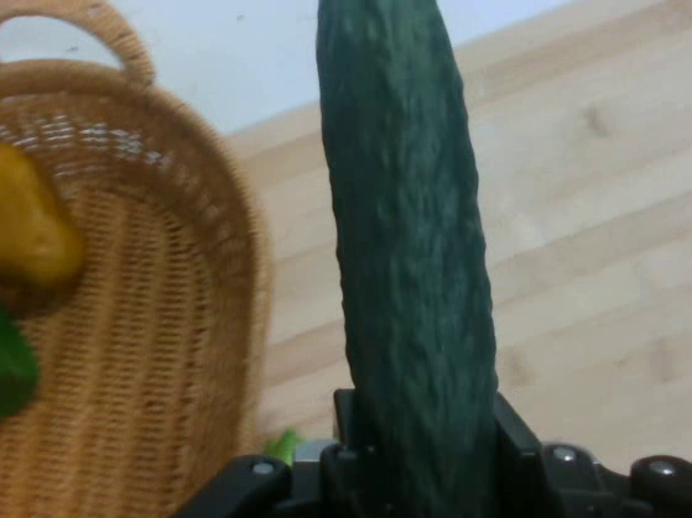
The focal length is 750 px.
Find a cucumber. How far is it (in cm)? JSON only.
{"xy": [407, 246], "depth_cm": 14.3}
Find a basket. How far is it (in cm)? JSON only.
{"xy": [135, 359], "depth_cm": 44.0}
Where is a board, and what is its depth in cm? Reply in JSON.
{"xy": [594, 246], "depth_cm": 43.1}
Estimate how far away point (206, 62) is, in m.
0.492
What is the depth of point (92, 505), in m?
0.423
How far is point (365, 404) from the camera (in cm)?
15.1
